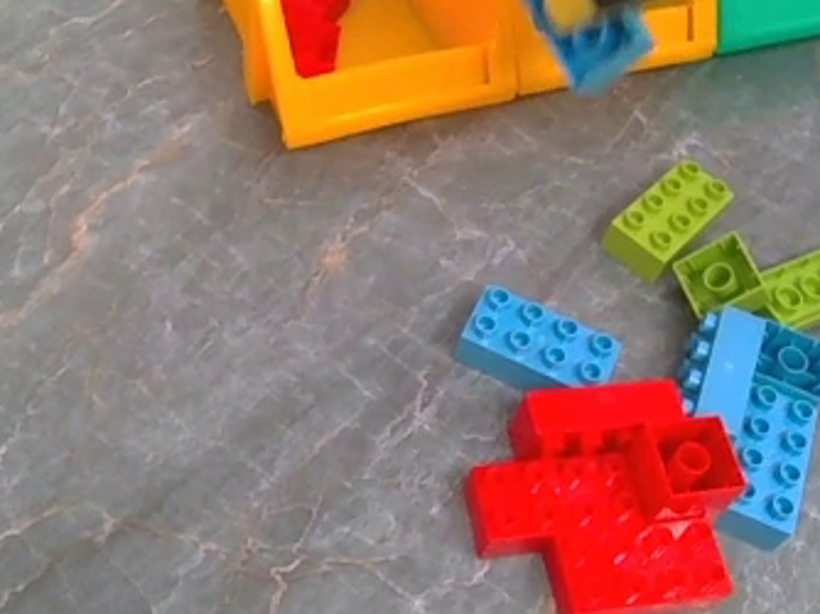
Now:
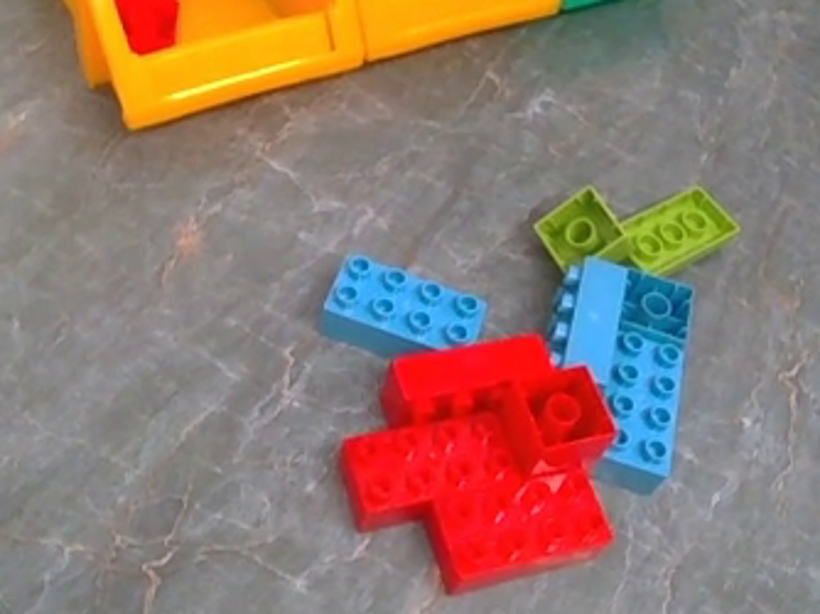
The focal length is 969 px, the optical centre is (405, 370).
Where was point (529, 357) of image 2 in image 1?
[662, 402]
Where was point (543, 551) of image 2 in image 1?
[661, 597]
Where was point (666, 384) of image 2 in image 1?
[798, 441]
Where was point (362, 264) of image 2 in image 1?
[501, 295]
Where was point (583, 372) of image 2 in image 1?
[715, 422]
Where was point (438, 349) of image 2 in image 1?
[571, 386]
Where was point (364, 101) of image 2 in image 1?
[511, 133]
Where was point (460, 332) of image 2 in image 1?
[593, 371]
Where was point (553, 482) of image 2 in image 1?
[676, 529]
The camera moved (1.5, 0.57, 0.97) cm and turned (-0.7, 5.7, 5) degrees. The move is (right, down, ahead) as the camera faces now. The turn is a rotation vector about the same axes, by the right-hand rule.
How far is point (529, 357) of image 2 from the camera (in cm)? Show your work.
Match in image 1: (662, 402)
Lens distortion: small
Without the rotation = (662, 402) rotated by (0.7, -5.7, -5) degrees = (562, 372)
Parallax in x = 562 − 529 = 33 px
Pixels from centre = 562 − 405 = 157 px
Depth = (focal length × move right − pixels from centre × move ahead) ÷ parallax = (969 × 1.5 − 157 × 0.97) ÷ 33 = (1453.5 − 152.29) ÷ 33 = 1301.21 ÷ 33 = 39.4 cm
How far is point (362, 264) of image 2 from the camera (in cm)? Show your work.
Match in image 1: (501, 295)
Lens distortion: small
Without the rotation = (501, 295) rotated by (0.7, -5.7, -5) degrees = (397, 280)
Parallax in x = 397 − 362 = 35 px
Pixels from centre = 397 − 405 = -8 px
Depth = (focal length × move right − pixels from centre × move ahead) ÷ parallax = (969 × 1.5 − (-8) × 0.97) ÷ 35 = (1453.5 − (-7.76)) ÷ 35 = 1461.26 ÷ 35 = 41.8 cm
